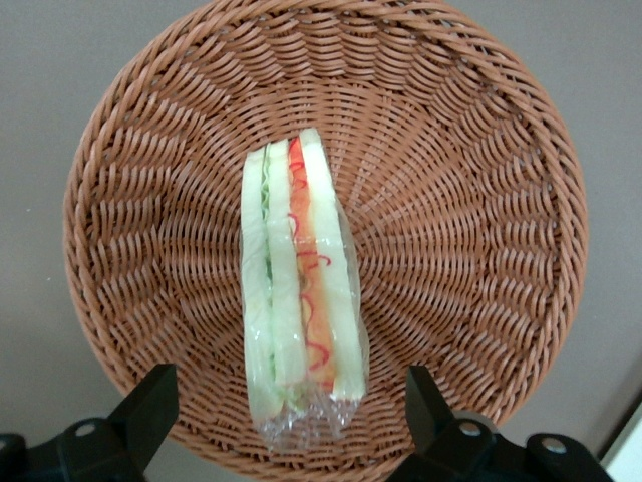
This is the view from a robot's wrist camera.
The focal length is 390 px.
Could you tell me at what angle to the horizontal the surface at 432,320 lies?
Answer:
about 6 degrees
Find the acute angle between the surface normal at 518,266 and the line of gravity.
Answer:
about 63 degrees
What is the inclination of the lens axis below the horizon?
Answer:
about 79 degrees
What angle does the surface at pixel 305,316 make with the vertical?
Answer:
about 50 degrees
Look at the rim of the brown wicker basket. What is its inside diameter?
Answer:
about 272 millimetres
